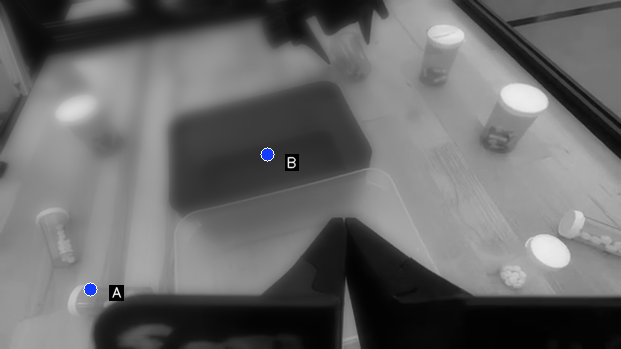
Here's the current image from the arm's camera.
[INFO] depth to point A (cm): 27.4
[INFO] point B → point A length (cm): 21.6
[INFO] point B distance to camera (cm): 37.8
